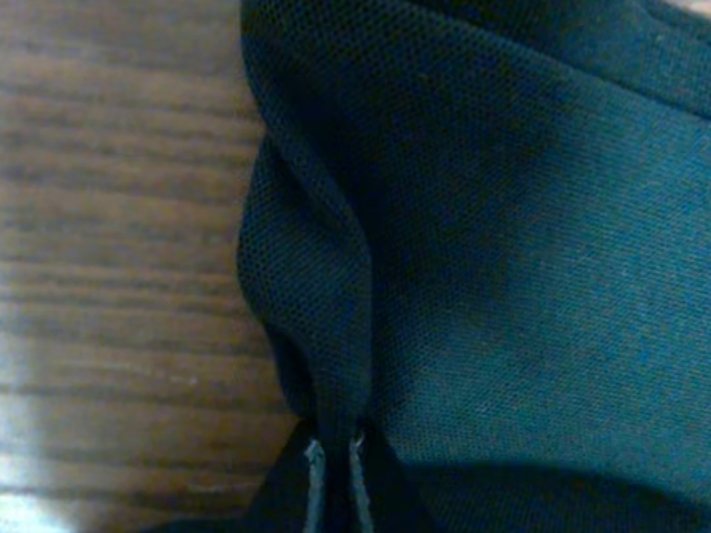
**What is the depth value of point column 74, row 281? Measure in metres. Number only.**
0.08

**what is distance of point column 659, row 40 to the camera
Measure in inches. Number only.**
4

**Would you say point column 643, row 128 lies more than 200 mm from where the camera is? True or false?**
False.

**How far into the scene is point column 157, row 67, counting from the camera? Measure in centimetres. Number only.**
8

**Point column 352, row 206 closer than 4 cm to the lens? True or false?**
False.

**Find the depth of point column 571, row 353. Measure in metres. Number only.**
0.10

